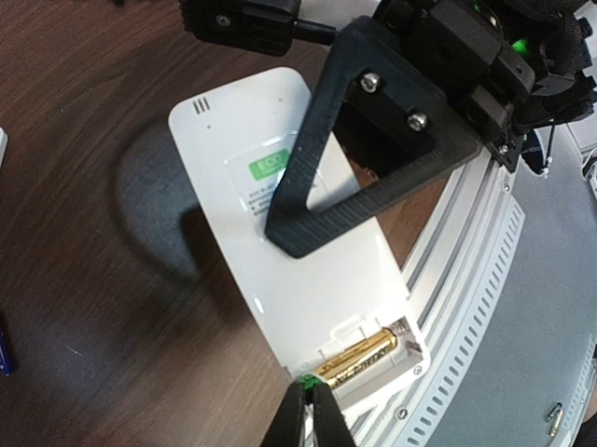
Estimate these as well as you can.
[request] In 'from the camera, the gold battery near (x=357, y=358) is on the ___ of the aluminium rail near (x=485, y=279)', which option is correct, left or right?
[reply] left
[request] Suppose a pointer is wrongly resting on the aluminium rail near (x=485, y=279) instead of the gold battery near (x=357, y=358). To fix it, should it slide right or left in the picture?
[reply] left
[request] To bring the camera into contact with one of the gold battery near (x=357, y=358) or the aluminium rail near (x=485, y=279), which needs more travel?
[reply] the aluminium rail
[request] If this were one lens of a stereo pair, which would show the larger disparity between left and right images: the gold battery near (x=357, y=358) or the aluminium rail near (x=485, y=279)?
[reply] the gold battery
